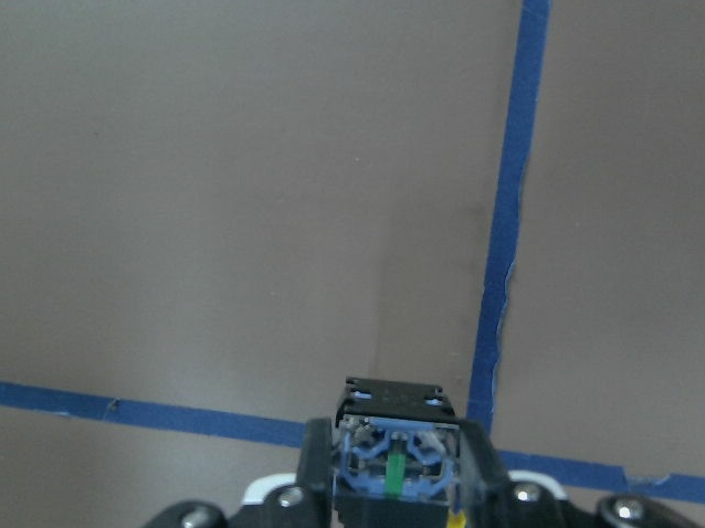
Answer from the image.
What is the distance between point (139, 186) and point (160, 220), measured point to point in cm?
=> 1.5 centimetres
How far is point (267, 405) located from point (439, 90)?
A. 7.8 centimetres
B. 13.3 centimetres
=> B
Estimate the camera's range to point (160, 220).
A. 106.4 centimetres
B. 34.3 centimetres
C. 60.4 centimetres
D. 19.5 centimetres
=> D
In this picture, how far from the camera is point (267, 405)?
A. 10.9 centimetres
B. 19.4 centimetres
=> B
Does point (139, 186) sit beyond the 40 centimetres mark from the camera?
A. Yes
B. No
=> B
